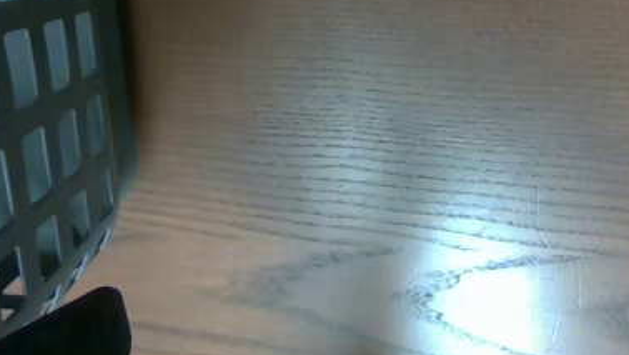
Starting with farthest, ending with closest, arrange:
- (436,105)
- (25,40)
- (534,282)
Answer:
(534,282)
(436,105)
(25,40)

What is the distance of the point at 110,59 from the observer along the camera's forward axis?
0.268 metres

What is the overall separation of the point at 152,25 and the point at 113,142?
62mm

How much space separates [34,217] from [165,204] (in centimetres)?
11.7

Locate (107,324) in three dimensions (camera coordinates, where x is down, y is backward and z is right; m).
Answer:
(0.024, -0.099, -0.034)

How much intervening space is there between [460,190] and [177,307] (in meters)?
0.190

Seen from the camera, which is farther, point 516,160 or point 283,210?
point 283,210

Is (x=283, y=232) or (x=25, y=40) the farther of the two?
(x=283, y=232)

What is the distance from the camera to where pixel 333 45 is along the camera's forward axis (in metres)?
0.269

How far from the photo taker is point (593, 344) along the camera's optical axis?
30.8 centimetres

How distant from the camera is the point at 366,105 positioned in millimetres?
278

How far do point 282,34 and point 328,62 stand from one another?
0.027 m

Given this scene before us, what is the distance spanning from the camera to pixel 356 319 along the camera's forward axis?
0.333 m

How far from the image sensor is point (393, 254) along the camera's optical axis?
31.1cm

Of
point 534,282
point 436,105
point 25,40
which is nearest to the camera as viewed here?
point 25,40

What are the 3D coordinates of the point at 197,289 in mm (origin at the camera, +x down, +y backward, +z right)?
(67, -347, -69)

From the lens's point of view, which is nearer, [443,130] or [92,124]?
[92,124]

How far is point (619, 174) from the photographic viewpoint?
0.265 meters

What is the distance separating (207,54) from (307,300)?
0.508 ft

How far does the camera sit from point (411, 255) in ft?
1.012

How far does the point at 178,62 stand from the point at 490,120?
0.165 m

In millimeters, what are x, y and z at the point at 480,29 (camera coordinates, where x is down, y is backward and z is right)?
(-72, -251, 81)

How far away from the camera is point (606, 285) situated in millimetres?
292
